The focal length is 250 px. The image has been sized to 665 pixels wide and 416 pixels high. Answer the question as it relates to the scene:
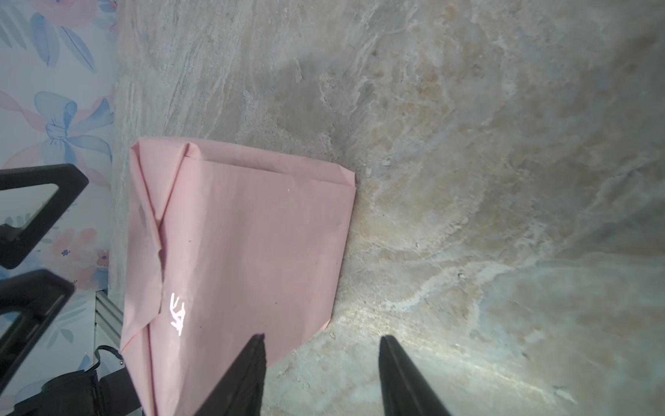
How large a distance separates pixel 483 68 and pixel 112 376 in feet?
1.874

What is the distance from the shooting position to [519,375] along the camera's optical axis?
15.8 centimetres

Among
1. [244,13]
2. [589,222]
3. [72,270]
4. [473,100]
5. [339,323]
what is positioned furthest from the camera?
[72,270]

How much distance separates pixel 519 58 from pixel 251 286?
20.5cm

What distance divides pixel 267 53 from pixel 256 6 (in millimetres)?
58

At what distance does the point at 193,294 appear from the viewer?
0.384ft

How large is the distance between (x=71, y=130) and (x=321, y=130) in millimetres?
621

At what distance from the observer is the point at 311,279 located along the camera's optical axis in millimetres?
189

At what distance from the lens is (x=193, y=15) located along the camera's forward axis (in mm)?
346

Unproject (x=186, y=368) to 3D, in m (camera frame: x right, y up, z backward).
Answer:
(-0.072, -0.074, -0.120)

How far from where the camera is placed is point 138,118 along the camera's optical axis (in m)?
0.445

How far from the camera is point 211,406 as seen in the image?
6.1 cm

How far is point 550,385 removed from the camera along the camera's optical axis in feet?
0.495

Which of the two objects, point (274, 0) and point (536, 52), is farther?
point (274, 0)

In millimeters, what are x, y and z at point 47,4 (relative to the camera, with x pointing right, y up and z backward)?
(-564, 379, -468)

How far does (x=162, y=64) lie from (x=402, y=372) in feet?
1.668

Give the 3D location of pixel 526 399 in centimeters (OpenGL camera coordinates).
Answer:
(11.6, -10.7, -15.7)

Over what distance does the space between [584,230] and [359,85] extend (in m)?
0.173

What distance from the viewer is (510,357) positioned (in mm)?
160

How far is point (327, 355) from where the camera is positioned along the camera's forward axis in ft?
0.758

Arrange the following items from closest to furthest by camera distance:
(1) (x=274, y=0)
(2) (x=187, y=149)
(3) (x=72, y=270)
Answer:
(2) (x=187, y=149) < (1) (x=274, y=0) < (3) (x=72, y=270)

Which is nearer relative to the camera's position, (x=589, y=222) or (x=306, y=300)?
(x=589, y=222)

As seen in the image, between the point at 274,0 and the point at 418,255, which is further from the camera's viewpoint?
the point at 274,0
